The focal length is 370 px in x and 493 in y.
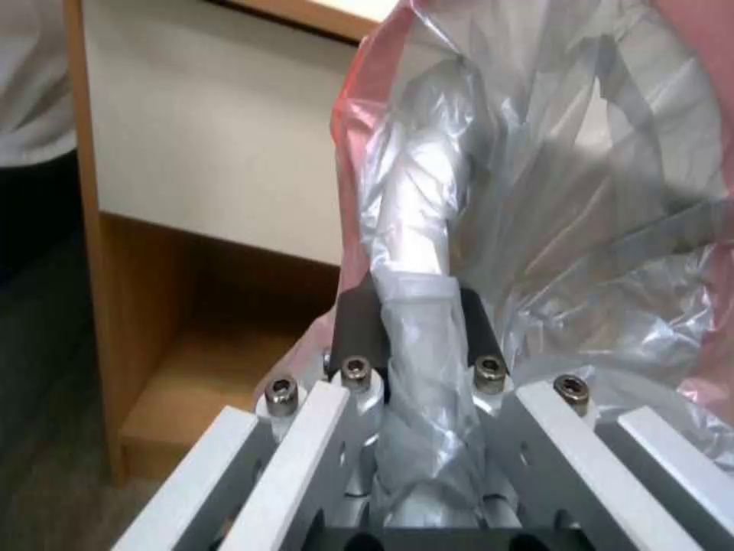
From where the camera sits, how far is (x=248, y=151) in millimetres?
314

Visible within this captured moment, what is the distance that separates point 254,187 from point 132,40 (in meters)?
0.119

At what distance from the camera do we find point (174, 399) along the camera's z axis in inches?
19.12

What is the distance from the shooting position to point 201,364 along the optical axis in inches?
21.14

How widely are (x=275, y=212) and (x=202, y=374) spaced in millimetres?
284

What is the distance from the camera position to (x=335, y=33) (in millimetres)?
277

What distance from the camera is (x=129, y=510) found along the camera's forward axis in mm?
449

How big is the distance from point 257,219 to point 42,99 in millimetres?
216

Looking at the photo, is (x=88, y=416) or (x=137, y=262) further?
(x=88, y=416)

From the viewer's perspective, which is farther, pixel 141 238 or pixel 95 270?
pixel 141 238

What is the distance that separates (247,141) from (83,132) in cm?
13.3

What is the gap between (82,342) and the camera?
577 millimetres

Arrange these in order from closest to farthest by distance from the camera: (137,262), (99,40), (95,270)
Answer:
(99,40) → (95,270) → (137,262)

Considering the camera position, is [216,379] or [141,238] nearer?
[141,238]

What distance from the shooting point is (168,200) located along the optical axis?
0.327m

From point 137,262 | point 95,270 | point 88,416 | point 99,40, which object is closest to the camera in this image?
point 99,40

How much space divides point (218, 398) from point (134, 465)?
0.369ft

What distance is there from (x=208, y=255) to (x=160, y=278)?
0.185 m

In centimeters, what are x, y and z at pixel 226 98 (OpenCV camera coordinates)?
(-11.2, -10.5, 29.9)

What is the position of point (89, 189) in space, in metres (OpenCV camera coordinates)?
(-0.241, -0.055, 0.323)

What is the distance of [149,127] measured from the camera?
1.002ft

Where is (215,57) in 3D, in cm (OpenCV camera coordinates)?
(-11.7, -12.5, 28.8)

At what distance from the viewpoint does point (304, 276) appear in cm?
70.0
